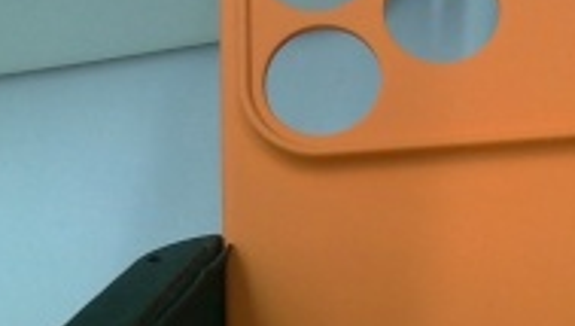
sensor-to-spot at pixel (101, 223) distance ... 253 mm
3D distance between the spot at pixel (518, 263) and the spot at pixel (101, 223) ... 197 mm
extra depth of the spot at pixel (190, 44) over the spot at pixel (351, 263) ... 188 mm
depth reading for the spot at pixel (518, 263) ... 80 mm
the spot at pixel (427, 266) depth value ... 82 mm
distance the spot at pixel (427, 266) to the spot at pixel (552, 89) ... 29 mm
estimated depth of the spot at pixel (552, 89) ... 84 mm
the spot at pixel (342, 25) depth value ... 93 mm
